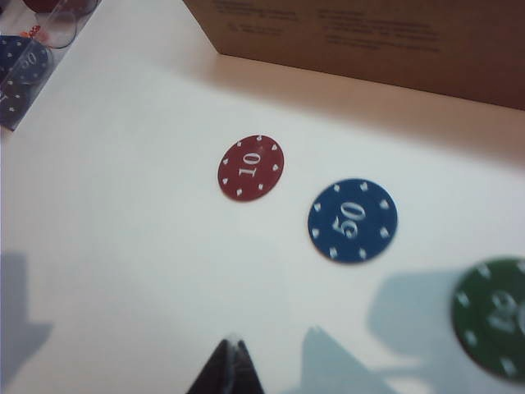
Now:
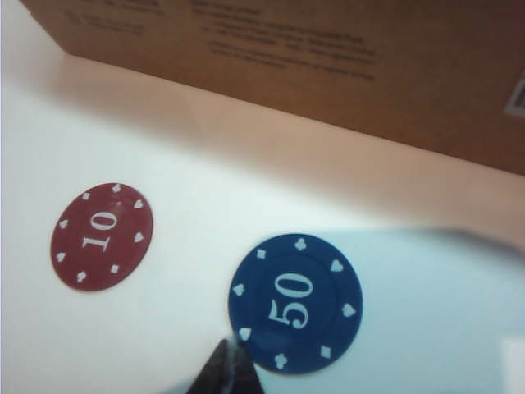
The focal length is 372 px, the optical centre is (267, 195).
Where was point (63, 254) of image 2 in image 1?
[226, 179]
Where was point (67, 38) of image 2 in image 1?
[224, 42]
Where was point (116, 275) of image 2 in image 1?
[261, 190]
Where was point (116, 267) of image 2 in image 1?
[261, 185]
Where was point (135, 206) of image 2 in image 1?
[272, 148]
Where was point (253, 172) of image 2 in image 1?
[352, 123]
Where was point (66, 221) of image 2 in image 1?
[227, 159]
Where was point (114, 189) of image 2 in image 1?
[257, 138]
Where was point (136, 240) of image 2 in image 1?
[274, 169]
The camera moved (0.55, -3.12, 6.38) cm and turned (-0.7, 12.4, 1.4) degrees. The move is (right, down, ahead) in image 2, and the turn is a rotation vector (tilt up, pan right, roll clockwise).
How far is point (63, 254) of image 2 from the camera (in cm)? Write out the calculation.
Same point in image 1: (226, 179)
Lens distortion: small
With the camera's turn undone = (226, 179) rotated by (0.7, -12.4, -1.4) degrees = (141, 176)
Disparity in x = 141 - 63 = 78 px
Pixels from centre = 141 - 267 = -126 px
Depth = (focal length * move right - pixels from centre * move ahead) / disparity = (372 * 0.55 - (-126) * 6.38) / 78 = (204.6 - (-803.88)) / 78 = 1008.48 / 78 = 12.9 cm
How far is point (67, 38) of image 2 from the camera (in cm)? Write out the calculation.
Same point in image 1: (224, 42)
Lens distortion: small
With the camera's turn undone = (224, 42) rotated by (0.7, -12.4, -1.4) degrees = (134, 31)
Disparity in x = 134 - 67 = 67 px
Pixels from centre = 134 - 267 = -133 px
Depth = (focal length * move right - pixels from centre * move ahead) / disparity = (372 * 0.55 - (-133) * 6.38) / 67 = (204.6 - (-848.54)) / 67 = 1053.14 / 67 = 15.7 cm
